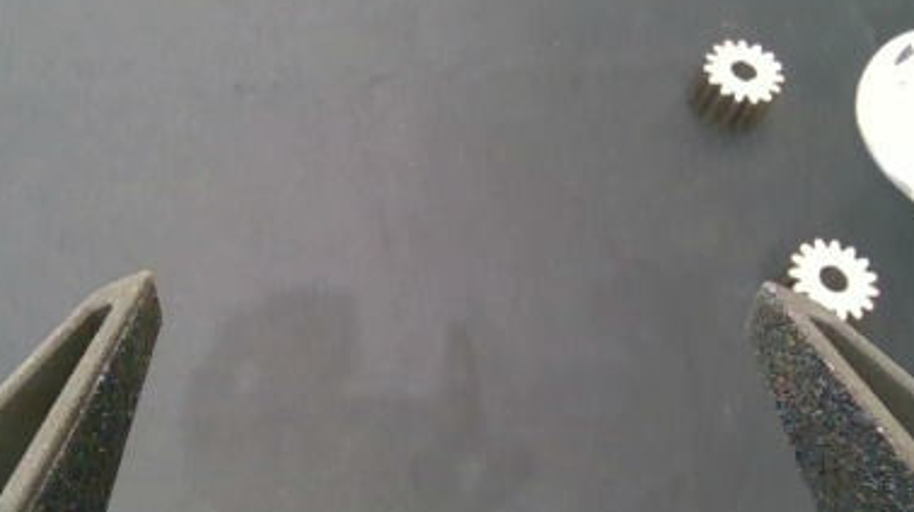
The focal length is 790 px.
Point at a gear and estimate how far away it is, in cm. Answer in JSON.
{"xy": [820, 257], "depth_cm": 37.0}
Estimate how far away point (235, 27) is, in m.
0.44
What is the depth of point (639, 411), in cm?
36.0
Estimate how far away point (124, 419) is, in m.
0.11
